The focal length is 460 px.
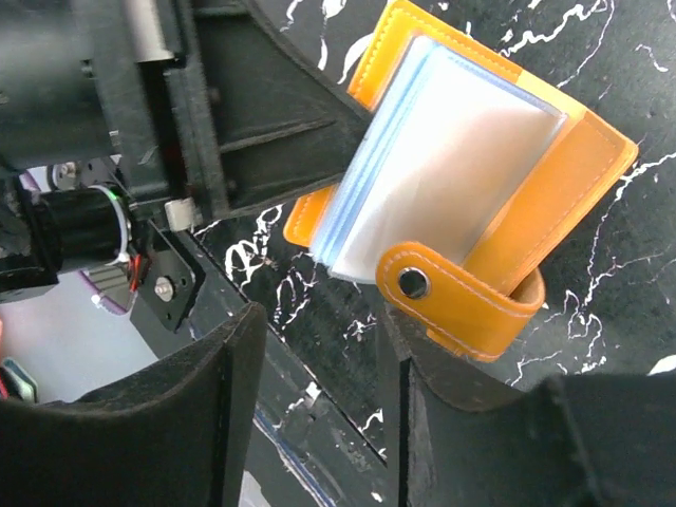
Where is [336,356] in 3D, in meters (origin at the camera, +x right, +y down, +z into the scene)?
(-0.001, 0.062, 0.275)

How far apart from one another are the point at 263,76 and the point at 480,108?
0.07m

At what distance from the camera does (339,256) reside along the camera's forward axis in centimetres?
17.7

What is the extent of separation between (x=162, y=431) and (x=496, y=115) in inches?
5.50

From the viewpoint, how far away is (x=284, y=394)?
0.31m

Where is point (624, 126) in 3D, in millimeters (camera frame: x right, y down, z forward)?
(107, -47, 168)

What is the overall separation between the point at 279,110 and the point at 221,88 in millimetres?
21

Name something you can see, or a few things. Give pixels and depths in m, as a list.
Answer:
- holder [575, 174]: 0.153 m
- cards [443, 157]: 0.160 m

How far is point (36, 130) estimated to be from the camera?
0.13 meters

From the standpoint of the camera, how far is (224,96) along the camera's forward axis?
0.15 meters

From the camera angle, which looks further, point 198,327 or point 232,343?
point 198,327

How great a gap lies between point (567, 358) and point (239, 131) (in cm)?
16.4

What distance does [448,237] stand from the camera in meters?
0.17

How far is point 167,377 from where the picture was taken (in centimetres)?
8.3

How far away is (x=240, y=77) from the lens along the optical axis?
0.482 feet

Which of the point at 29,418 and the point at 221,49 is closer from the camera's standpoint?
the point at 29,418

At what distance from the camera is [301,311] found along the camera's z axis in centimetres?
28.4

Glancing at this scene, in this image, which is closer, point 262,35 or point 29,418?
point 29,418
